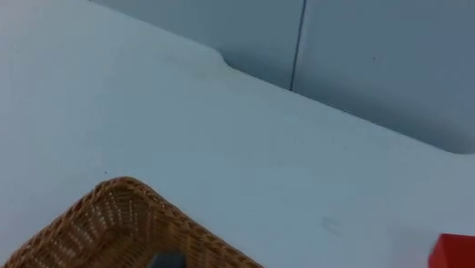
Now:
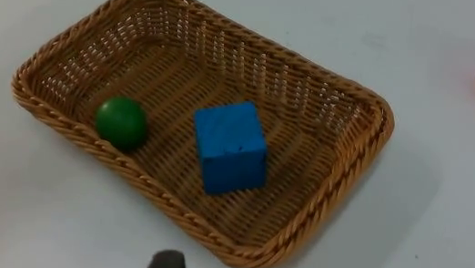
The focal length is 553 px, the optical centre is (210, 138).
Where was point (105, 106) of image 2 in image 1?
out of view
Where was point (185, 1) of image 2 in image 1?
[154, 199]
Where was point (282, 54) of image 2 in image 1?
[245, 264]
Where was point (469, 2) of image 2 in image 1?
[417, 183]
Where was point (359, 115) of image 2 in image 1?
out of view
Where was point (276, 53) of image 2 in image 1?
[239, 263]
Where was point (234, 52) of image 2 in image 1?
[199, 254]
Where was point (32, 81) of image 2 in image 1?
out of view
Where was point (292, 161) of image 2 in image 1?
out of view
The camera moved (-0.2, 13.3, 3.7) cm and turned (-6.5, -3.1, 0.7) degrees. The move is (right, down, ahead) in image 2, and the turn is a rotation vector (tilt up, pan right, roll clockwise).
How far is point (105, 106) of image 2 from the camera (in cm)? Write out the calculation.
Match in image 1: out of view, so can't triangulate
Estimated depth ≈ 47.0 cm
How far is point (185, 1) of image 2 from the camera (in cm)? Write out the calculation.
Match in image 1: (154, 199)
Lens distortion: small
With the camera's turn undone = (154, 199) rotated by (6.5, 3.1, -0.7) degrees = (185, 136)
Shift in y = 136 − 1 = 135 px
Pixels from centre = 136 − 138 = -2 px
Depth = (focal length × move down − pixels from centre × move ahead) ÷ shift = (553 × 13.3 − (-2) × 3.7) ÷ 135 = (7354.9 − (-7.4)) ÷ 135 = 7362.3 ÷ 135 = 54.5 cm
